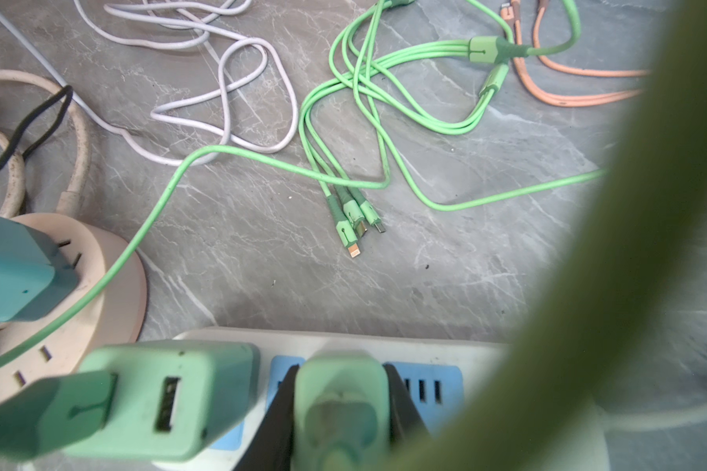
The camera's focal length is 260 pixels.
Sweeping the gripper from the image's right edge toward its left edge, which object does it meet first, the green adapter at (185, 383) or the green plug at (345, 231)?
the green plug
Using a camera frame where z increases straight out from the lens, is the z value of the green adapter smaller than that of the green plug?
yes
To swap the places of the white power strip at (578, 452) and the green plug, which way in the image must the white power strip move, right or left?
left
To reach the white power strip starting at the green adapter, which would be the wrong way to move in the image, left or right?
left
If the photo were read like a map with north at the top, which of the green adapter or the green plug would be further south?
the green adapter
